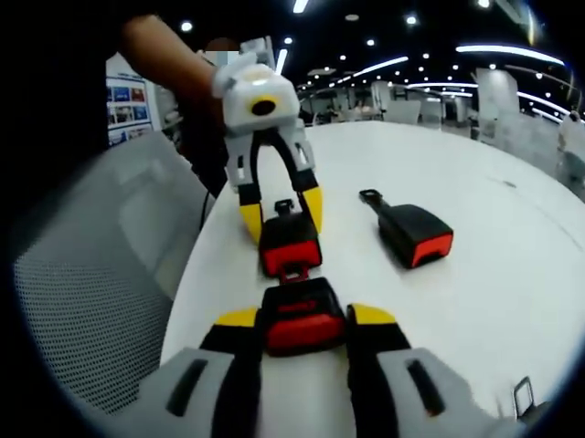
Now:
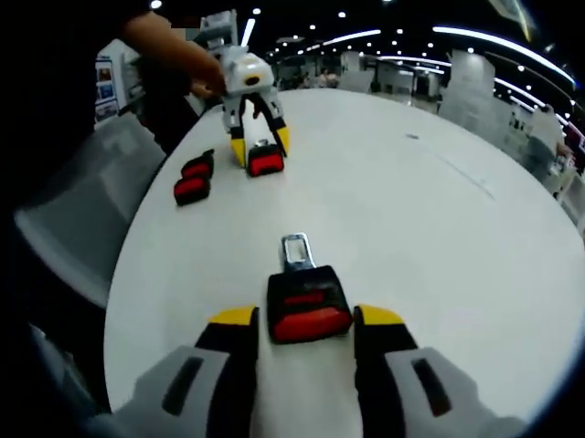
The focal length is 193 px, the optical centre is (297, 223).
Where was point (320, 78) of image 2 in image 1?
[355, 110]
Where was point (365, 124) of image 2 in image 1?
[457, 167]
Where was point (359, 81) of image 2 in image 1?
[406, 112]
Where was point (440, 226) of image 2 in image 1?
out of view
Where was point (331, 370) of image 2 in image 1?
moved
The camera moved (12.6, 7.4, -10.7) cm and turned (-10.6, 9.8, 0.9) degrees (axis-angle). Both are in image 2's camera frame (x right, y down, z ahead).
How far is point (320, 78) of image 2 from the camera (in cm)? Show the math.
Match in image 1: (355, 110)
Lens distortion: too large to triangulate
Depth ≈ 362.8 cm
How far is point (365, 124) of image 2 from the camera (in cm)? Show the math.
Match in image 1: (457, 167)
Lens distortion: too large to triangulate
Depth ≈ 45.6 cm
